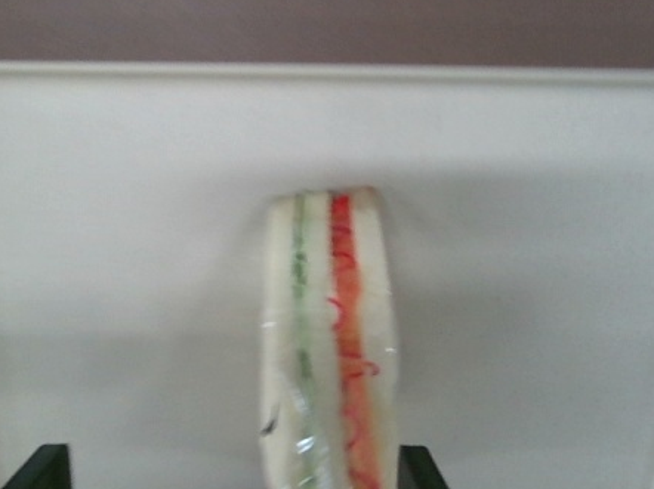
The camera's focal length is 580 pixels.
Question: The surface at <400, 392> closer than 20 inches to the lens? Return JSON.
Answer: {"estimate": true}

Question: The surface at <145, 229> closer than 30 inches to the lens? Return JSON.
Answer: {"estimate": true}

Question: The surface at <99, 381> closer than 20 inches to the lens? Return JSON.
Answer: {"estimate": true}

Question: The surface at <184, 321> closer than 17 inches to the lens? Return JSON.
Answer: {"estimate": true}

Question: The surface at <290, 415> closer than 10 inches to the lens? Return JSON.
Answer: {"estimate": true}

